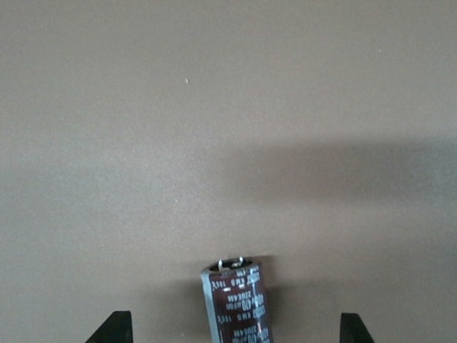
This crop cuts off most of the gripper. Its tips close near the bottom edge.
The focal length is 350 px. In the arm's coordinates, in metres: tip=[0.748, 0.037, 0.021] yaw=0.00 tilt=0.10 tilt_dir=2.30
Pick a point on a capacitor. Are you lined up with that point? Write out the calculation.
Capacitor: at (235, 301)
Where the gripper would land: (236, 331)
Error right in the picture ~ 0.001 m
Error up in the picture ~ 0.016 m
Picture right, in the arm's axes = (cos(yaw), sin(yaw)) = (cos(0.00), sin(0.00)) = (1.000, 0.000)
Picture up, in the arm's axes = (-sin(yaw), cos(yaw)) = (0.000, 1.000)
Move = error right * picture right + error up * picture up = 0.001 * (1.000, 0.000) + 0.016 * (0.000, 1.000) = (0.001, 0.016) m
New position = tip + move = (0.748, 0.037) + (0.001, 0.016) = (0.749, 0.053) m
Length of the move = sqrt(0.001**2 + 0.016**2) = 0.016 m
Lined up (within 0.02 m)? 0.016 < 0.02, so yes
